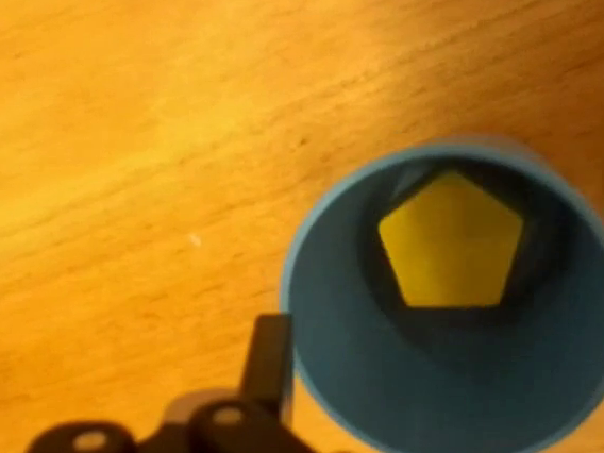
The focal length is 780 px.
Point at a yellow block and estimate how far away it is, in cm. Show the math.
Location: (451, 241)
Edges: (451, 171), (451, 306)
Span in the image = 306 - 171 = 135 px
True span ≈ 4.1 cm
Distance = focal length · true span / span in the image = 780 · 4.1 / 135 = 23.7 cm
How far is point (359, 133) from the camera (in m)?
0.25
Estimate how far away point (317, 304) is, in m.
0.20
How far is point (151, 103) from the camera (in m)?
0.26
